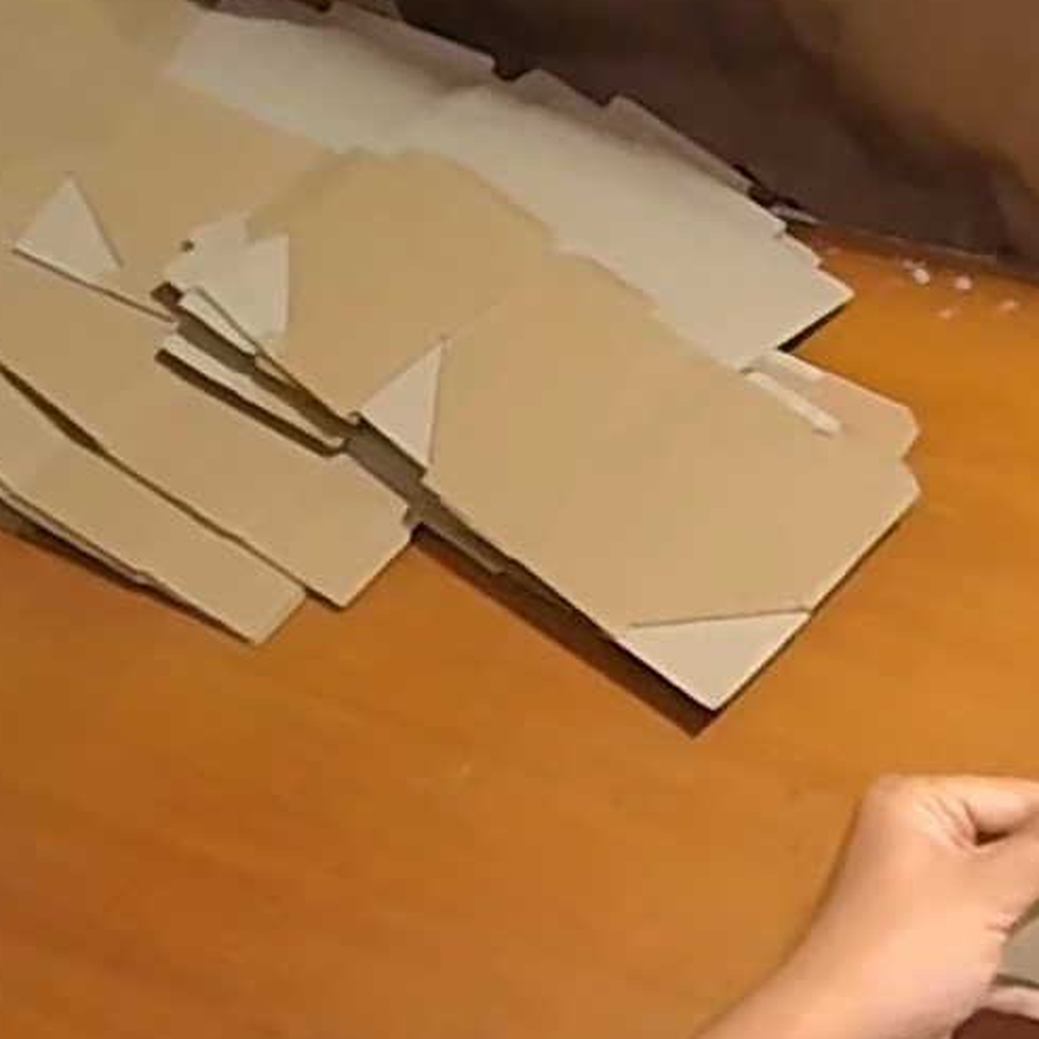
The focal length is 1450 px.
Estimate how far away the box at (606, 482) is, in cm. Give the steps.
Edge pixels: (483, 315), (836, 587)
True size ≈ 25.2 cm
Size in pixels = √((836 - 483)² + (587 - 315)²) = 446 px
Depth = focal length × true size / size in pixels = 1450 × 25.2 / 446 = 81.9 cm
